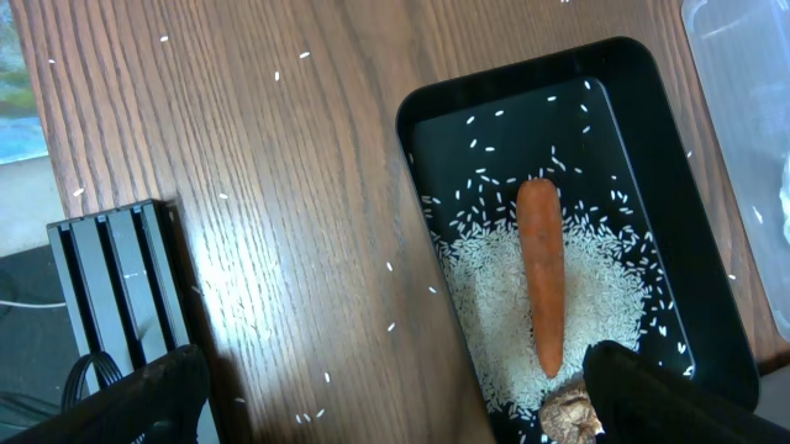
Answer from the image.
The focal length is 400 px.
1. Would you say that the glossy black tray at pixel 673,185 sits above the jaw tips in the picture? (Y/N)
Y.
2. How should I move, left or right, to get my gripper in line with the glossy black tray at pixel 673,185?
Right.
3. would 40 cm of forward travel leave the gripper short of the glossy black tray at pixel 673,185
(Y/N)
N.
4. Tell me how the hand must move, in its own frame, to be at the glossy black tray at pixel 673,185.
Right by 19.2 cm; down by 2.6 cm; forward by 19.0 cm.
